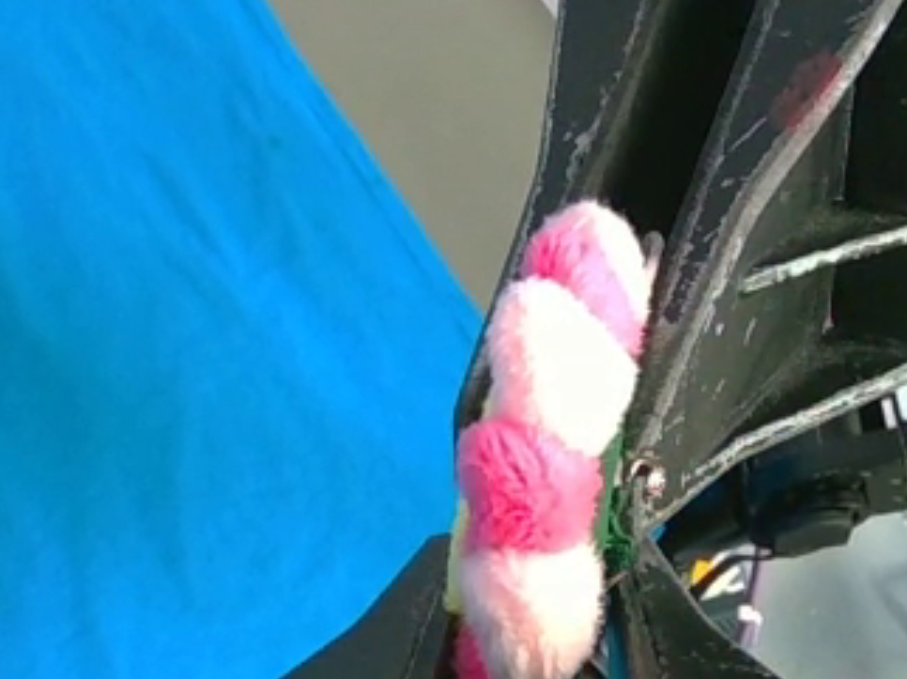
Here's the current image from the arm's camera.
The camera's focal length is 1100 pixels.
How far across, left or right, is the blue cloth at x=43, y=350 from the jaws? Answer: left: 5.9 inches
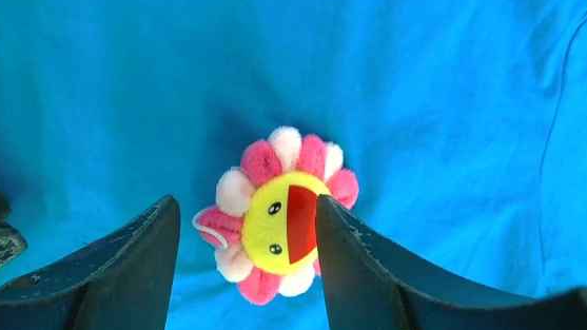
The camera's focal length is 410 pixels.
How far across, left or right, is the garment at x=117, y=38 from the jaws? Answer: left: 1.8 inches
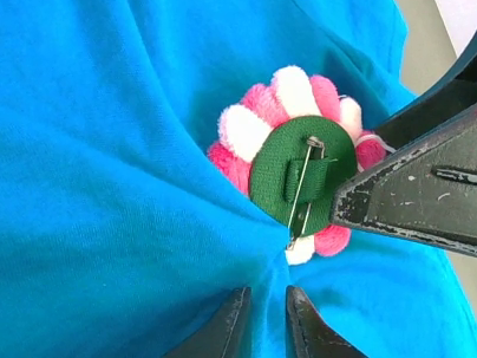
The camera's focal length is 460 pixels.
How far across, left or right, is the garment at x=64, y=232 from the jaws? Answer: left: 2.0 inches
